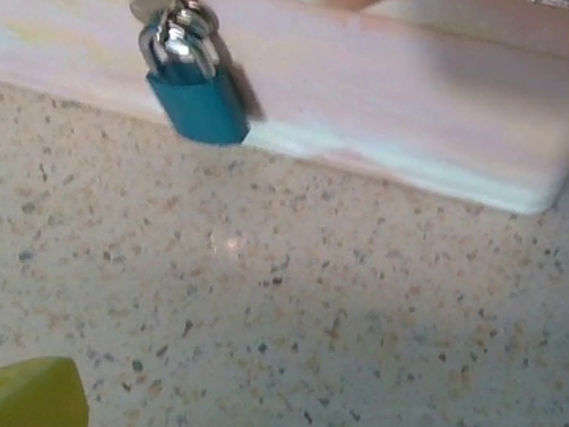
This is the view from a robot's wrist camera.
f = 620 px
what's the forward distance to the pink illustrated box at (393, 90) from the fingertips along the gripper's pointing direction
about 9.2 centimetres
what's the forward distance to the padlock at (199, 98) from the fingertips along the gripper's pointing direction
about 9.9 centimetres
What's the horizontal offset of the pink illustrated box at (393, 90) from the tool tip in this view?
0.2 centimetres to the right
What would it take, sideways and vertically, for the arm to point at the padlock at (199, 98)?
5.4 centimetres to the left, 0.9 centimetres up
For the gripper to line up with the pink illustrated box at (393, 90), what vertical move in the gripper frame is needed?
1.4 centimetres up
